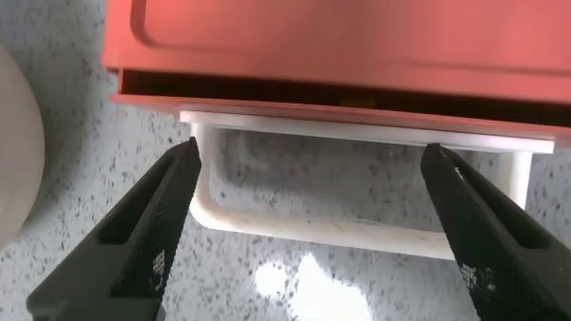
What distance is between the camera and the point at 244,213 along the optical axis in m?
0.153

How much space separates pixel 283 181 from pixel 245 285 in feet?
0.223

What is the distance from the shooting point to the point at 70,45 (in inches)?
7.83

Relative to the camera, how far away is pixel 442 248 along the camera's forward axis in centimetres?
14.0

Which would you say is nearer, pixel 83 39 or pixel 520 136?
pixel 520 136

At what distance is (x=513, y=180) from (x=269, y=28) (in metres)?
0.121

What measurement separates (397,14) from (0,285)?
0.945 ft

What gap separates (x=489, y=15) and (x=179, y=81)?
11.0 cm

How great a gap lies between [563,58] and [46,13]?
272 millimetres

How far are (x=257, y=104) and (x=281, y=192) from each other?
86mm

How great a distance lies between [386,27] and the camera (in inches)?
4.02

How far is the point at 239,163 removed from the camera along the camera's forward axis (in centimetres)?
18.6

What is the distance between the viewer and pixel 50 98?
7.92 inches

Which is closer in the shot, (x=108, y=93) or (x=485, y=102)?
(x=485, y=102)

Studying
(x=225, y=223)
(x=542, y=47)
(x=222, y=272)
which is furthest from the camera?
(x=222, y=272)

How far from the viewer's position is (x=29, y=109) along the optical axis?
0.157 meters

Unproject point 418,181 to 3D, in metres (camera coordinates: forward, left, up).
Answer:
(0.174, -0.075, -0.012)

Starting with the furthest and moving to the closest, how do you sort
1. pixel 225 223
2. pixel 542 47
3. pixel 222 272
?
pixel 222 272
pixel 225 223
pixel 542 47

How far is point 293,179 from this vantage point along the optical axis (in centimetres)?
18.2

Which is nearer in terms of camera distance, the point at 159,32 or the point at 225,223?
the point at 159,32

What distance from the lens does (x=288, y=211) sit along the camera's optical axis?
0.183 metres

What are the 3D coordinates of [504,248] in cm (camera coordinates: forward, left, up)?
(7.5, -5.4, -2.2)

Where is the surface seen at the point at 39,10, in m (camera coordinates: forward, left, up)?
(0.201, 0.161, 0.098)
